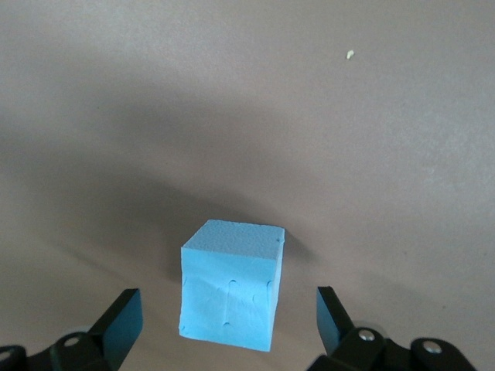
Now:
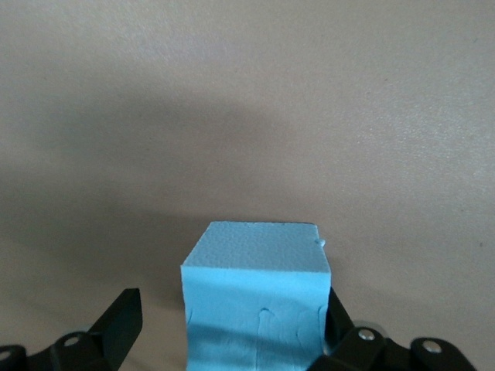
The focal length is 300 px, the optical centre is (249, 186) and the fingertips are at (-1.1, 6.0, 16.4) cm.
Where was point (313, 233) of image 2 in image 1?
[279, 233]
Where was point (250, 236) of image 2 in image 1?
[233, 232]
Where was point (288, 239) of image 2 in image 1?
[258, 236]
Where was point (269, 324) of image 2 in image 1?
[236, 291]
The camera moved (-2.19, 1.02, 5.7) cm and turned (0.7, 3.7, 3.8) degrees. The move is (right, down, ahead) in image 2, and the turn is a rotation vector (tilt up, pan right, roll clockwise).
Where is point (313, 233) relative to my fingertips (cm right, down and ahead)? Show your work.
In image 1: (279, 233)
Lens distortion: small
With the camera's turn undone = (279, 233) rotated by (-0.7, -3.7, -3.8) degrees = (263, 235)
Disparity in x = 263 - 313 = -50 px
Pixels from centre = 263 - 249 = 14 px
Depth = (focal length * move right - pixels from centre * move ahead) / disparity = (300 * (-2.19) - 14 * 5.7) / (-50) = (-657 - 79.8) / (-50) = -736.8 / (-50) = 14.7 cm
Right of the camera = (x - centre x) * depth / focal length = (313 - 249) * 14.7 / 300 = 3.1 cm
Down from the camera = (y - centre y) * depth / focal length = (233 - 186) * 14.7 / 300 = 2.3 cm
Offset = (right, down, depth) - fingertips = (3.1, 2.3, 14.7) - (-1.1, 6.0, 16.4) = (4.2, -3.7, -1.7) cm
Would closing now pinch that exact spot? no
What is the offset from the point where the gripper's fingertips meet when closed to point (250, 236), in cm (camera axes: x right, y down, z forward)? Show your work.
In image 1: (233, 232)
Lens distortion: small
With the camera's turn undone = (233, 232) rotated by (-0.7, -3.7, -3.8) degrees = (217, 238)
Disparity in x = 217 - 250 = -33 px
Pixels from centre = 217 - 249 = -32 px
Depth = (focal length * move right - pixels from centre * move ahead) / disparity = (300 * (-2.19) - (-32) * 5.7) / (-33) = (-657 - (-182.4)) / (-33) = -474.6 / (-33) = 14.4 cm
Right of the camera = (x - centre x) * depth / focal length = (250 - 249) * 14.4 / 300 = 0.0 cm
Down from the camera = (y - centre y) * depth / focal length = (236 - 186) * 14.4 / 300 = 2.4 cm
Offset = (right, down, depth) - fingertips = (0.0, 2.4, 14.4) - (-1.1, 6.0, 16.4) = (1.1, -3.6, -2.0) cm
Would closing now pinch that exact spot? no
